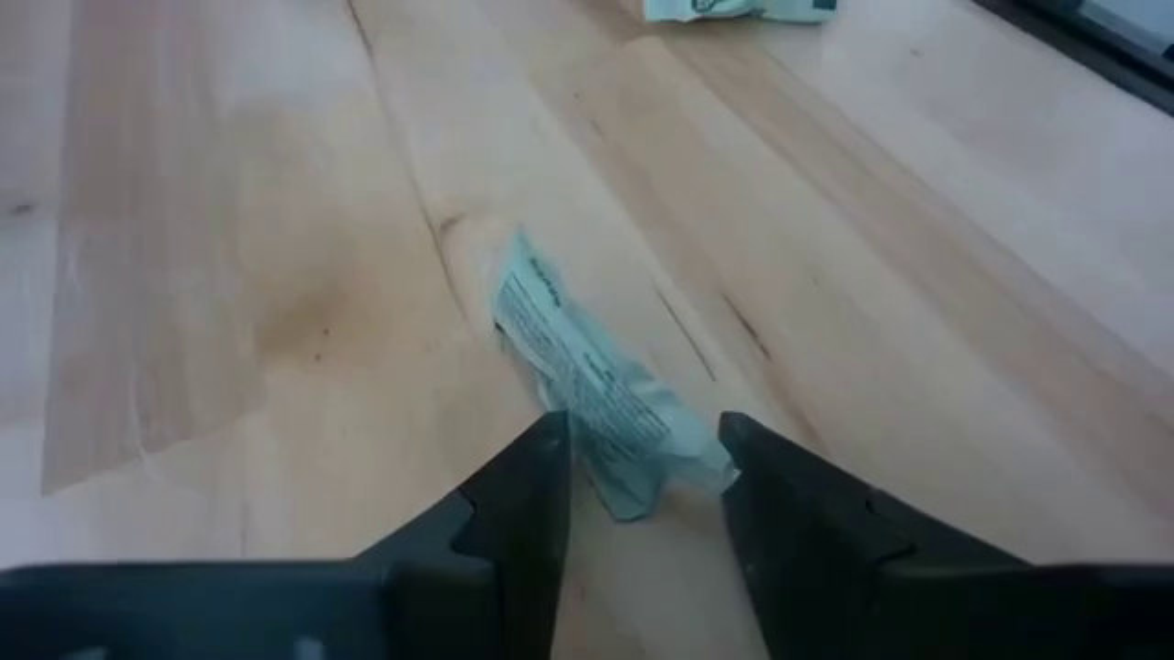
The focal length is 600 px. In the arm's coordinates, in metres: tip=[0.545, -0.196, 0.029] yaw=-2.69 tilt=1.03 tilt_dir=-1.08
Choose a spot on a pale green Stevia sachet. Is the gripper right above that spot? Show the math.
Pale green Stevia sachet: pixel (597, 387)
Spot straight below the gripper: (647, 439)
Gap right in the image ≈ -0.009 m
Gap up in the image ≈ 0.003 m
Image right, in the arm's axes = (cos(yaw), sin(yaw)) = (cos(-2.69), sin(-2.69)) = (-0.900, -0.436)
Image up, in the arm's axes = (-sin(yaw), cos(yaw)) = (0.436, -0.900)
Move = gap right × image right + gap up × image up = -0.009 × (-0.900, -0.436) + 0.003 × (0.436, -0.900) = (0.009, 0.001) m
Goal = tip + move = (0.545, -0.196) + (0.009, 0.001) = (0.554, -0.195) m
Distance to move = √(0.009² + 0.001²) = 0.009 m
Lined up (within 0.02 m)? 0.009 < 0.02, so yes
